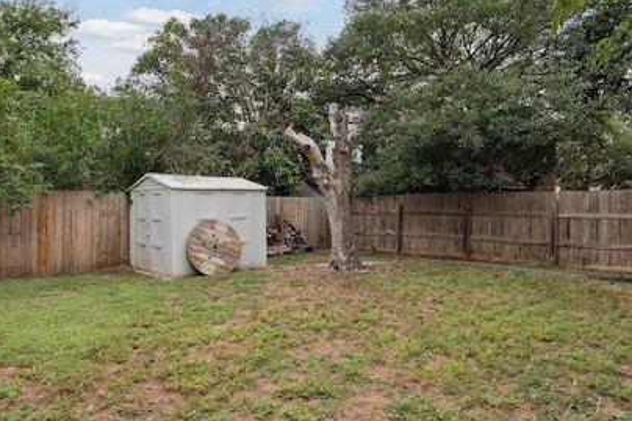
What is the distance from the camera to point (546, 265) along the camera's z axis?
30.0ft

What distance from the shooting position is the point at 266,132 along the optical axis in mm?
13294

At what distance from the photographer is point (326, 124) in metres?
13.8

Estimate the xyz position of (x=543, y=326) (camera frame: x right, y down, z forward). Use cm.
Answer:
(230, 116, 462)

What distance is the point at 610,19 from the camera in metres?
10.9

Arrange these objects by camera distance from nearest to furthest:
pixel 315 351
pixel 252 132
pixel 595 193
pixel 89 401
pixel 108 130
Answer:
pixel 89 401, pixel 315 351, pixel 595 193, pixel 108 130, pixel 252 132

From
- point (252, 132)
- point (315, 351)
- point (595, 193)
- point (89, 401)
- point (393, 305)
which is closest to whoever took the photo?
point (89, 401)

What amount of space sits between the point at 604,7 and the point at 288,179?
948 centimetres

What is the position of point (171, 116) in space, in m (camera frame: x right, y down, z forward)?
(-3.29, -2.17, 11.31)

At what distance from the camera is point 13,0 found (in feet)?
43.1

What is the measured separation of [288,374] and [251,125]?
10773 millimetres

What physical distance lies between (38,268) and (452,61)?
1067 centimetres

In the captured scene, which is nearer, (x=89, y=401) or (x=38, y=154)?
(x=89, y=401)

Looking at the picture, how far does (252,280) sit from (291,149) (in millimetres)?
6977

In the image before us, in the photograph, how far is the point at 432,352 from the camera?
3970 mm

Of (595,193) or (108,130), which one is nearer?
(595,193)

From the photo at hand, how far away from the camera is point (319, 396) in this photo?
316 cm

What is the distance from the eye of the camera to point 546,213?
366 inches

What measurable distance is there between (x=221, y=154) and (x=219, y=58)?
9.61 feet

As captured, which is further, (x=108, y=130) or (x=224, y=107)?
(x=224, y=107)

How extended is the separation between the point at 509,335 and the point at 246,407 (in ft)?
8.50

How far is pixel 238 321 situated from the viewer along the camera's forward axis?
507 cm

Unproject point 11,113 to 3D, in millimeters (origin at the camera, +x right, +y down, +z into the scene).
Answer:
(-5398, -1742, 9034)
